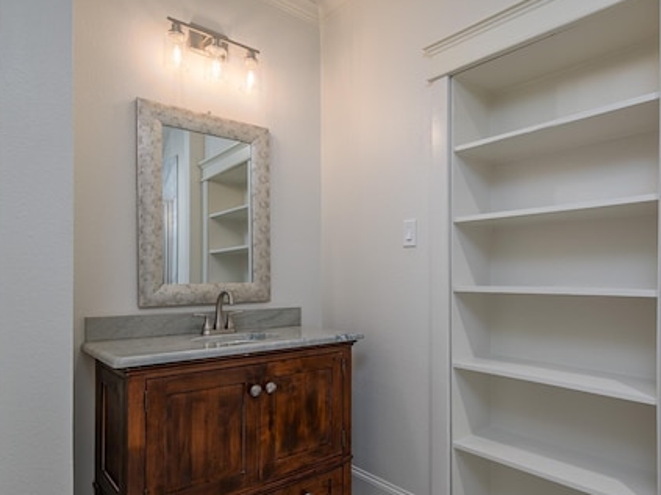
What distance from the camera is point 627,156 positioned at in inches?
62.7

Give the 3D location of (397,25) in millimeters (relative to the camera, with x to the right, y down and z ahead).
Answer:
(341, -1075, 2269)

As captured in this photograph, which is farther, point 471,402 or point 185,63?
point 185,63

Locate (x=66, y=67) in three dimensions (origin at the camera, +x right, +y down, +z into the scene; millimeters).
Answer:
(-714, -486, 1369)

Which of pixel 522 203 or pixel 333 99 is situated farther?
pixel 333 99

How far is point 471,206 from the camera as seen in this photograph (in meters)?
1.97

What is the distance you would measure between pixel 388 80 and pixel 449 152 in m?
0.60

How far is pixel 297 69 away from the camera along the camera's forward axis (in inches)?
105

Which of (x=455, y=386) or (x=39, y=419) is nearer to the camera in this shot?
(x=39, y=419)

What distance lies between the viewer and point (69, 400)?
129cm

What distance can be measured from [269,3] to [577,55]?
1.63m

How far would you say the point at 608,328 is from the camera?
160 centimetres

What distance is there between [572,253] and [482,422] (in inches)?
33.6

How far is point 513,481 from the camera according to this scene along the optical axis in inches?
73.4

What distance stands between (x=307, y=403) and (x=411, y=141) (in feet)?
4.20

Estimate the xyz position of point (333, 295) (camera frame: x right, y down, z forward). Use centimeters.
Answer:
(3, 28, 258)

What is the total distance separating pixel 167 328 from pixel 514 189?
1679 millimetres

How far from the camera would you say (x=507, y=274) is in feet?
6.41

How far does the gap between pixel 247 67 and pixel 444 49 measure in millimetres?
1032

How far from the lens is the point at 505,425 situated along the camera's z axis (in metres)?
1.91

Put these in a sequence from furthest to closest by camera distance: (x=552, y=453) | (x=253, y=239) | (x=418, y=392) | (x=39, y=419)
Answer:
(x=253, y=239), (x=418, y=392), (x=552, y=453), (x=39, y=419)

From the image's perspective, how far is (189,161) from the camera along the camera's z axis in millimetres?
2232

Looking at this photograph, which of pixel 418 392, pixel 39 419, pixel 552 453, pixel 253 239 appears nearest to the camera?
pixel 39 419
